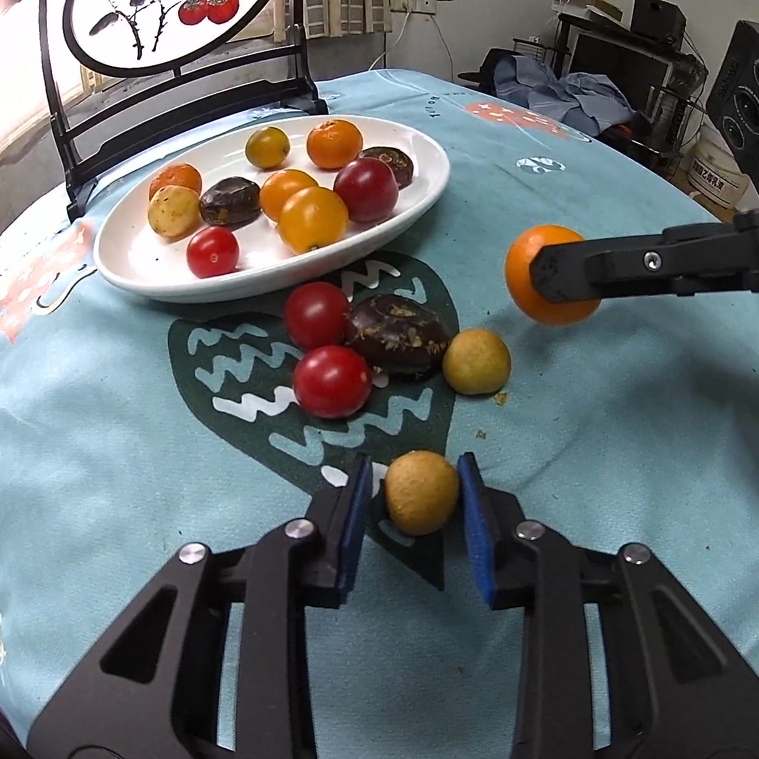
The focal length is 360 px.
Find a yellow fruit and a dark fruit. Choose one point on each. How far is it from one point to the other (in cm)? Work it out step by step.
Yellow fruit: pixel (476, 361), depth ~ 13.4 cm
Dark fruit: pixel (399, 339), depth ~ 13.4 cm
Offset in the image plane ~ 3.0 cm
Depth offset = 13.4 - 13.4 = 0.0 cm
Distance = sqrt(offset in the image plane**2 + depth offset**2) = sqrt(3.0**2 + 0.0**2) = 3.0 cm
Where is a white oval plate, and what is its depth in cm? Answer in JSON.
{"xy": [121, 257], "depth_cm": 17.0}
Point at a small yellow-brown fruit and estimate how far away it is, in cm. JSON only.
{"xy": [422, 492], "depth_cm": 10.4}
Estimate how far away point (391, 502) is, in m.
0.11
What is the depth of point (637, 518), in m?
0.12
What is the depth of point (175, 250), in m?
0.19
